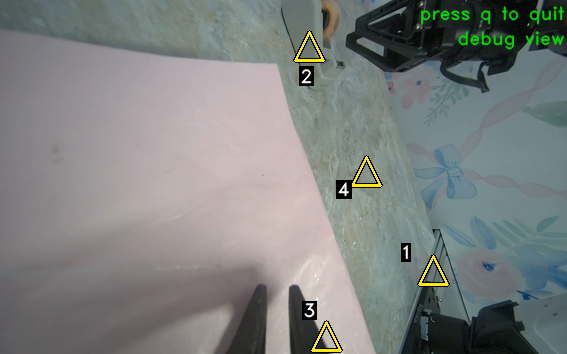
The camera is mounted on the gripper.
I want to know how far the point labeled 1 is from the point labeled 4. 33.6 centimetres
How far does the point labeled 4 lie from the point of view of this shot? 36.4 centimetres
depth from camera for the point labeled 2 27.1 centimetres
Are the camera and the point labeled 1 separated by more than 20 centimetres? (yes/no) yes
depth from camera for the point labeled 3 11.8 centimetres
